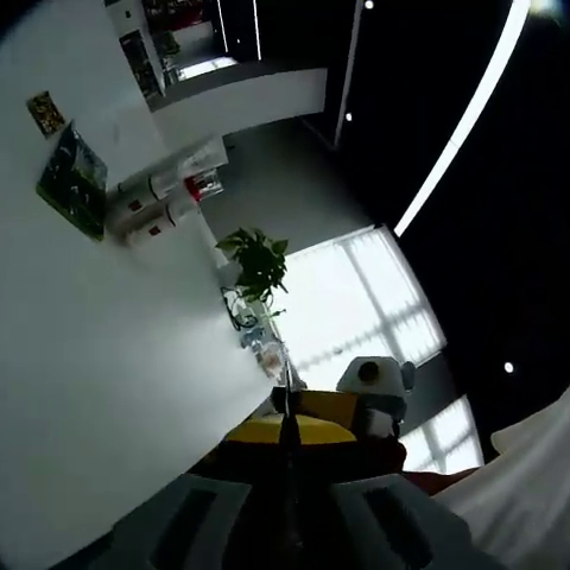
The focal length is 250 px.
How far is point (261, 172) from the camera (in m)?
2.931
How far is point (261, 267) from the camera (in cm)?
118.0
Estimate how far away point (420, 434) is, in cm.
227.1
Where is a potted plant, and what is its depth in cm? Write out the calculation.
Position in the image: (258, 254)
Endpoints: (245, 229), (272, 287)
Apparent size = sqrt((272 - 245)^2 + (287 - 229)^2) = 64 px
True size: about 32.3 cm
Depth = focal length * true size / apparent size = 250 * 32.3 / 64 = 126.2 cm
